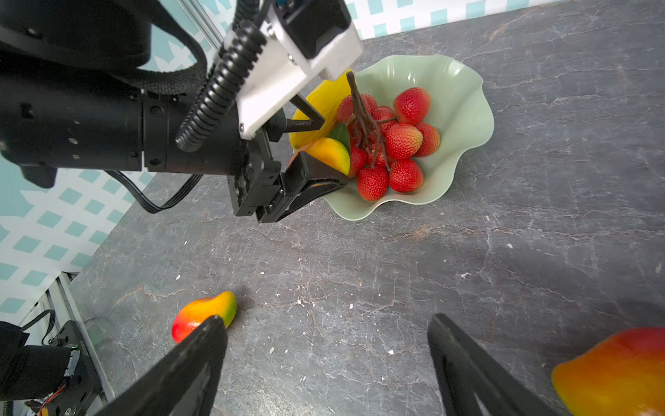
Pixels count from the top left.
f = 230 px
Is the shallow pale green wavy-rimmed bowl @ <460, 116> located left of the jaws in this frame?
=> No.
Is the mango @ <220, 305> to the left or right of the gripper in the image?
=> left
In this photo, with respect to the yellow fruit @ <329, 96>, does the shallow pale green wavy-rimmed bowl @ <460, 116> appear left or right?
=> right
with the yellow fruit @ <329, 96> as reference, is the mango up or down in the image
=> down
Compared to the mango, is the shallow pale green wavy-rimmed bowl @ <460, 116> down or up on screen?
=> up
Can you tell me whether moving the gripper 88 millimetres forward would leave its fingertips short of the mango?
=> Yes.
